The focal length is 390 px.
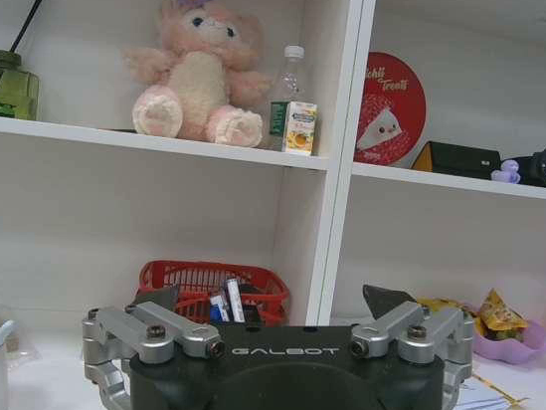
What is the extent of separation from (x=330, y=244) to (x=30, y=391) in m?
0.440

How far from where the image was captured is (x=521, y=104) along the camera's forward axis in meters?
0.891

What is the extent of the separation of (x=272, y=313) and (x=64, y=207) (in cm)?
42.1

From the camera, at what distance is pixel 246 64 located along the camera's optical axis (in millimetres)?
668

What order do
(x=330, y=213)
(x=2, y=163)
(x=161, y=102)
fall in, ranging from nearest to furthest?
1. (x=161, y=102)
2. (x=330, y=213)
3. (x=2, y=163)

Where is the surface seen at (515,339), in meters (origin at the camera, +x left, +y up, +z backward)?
(-0.460, -0.256, -0.756)

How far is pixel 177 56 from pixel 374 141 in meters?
0.385

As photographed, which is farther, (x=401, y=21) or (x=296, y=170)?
(x=401, y=21)

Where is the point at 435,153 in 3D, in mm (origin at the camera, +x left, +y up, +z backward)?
(-309, 98, -755)

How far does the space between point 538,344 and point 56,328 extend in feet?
3.039

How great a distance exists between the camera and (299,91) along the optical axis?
2.031 feet

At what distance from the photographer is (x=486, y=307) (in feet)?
2.662

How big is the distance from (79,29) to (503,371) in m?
0.979

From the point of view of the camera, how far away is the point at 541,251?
958 mm

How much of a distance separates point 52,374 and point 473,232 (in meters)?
0.872

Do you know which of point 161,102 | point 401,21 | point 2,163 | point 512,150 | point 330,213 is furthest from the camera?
point 512,150

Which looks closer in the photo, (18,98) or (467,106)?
(18,98)

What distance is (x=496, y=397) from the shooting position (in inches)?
23.84

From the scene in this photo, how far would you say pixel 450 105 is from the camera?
2.782 ft

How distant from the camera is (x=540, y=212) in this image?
941 mm

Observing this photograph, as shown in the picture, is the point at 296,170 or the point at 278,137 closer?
the point at 278,137

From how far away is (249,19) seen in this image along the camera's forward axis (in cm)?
68.6

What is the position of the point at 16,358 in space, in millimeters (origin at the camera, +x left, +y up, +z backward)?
(367, -220, -533)
